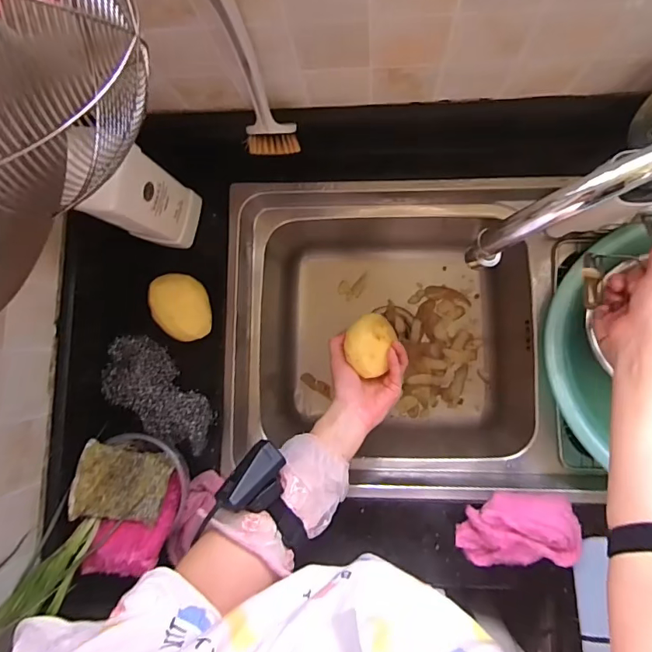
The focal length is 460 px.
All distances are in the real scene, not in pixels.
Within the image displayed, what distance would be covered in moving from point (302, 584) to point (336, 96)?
1.695ft

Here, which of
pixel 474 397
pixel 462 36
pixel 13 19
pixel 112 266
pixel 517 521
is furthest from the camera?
pixel 474 397

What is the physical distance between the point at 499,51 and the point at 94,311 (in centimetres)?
55.4

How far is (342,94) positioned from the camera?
517 millimetres

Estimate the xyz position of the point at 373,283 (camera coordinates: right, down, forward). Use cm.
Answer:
(9.0, -8.2, 84.8)

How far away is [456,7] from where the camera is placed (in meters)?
0.363

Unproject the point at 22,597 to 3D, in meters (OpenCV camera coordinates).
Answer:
(-0.303, 0.269, 0.504)

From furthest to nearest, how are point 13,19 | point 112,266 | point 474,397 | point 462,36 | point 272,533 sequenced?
point 474,397 → point 112,266 → point 272,533 → point 462,36 → point 13,19

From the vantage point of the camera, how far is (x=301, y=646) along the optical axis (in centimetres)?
35.2

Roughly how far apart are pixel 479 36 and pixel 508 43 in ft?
0.115

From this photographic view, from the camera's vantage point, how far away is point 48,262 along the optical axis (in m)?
0.542

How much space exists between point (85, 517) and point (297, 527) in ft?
0.856

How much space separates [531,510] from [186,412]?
0.433m

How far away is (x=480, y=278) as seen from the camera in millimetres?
811

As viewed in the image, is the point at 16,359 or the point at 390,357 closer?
the point at 16,359

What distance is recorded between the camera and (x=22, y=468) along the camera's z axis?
0.513m

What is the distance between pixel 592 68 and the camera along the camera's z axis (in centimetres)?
45.7

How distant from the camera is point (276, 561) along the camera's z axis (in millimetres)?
452

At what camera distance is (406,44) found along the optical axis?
0.412m

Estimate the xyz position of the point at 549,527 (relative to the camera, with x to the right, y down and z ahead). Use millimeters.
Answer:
(259, 229, 545)

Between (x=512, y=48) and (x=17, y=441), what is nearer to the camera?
(x=512, y=48)

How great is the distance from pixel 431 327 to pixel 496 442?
222mm

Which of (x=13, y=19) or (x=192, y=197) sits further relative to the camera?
(x=192, y=197)
